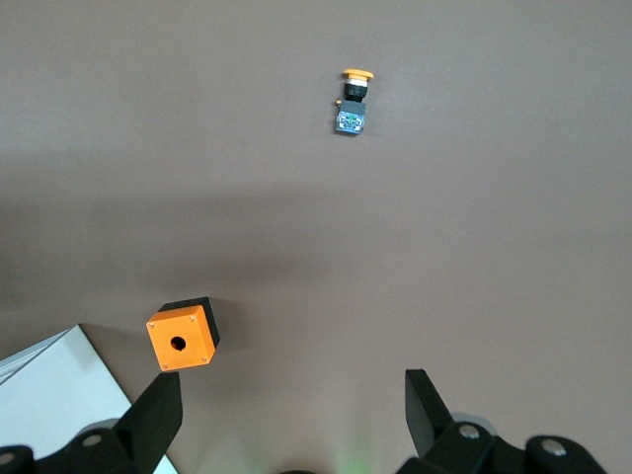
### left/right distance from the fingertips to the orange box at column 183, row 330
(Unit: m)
left: 0.172 meters

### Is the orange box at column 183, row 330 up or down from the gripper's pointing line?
down

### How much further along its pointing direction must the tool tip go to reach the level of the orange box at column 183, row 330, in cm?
around 35.3 centimeters

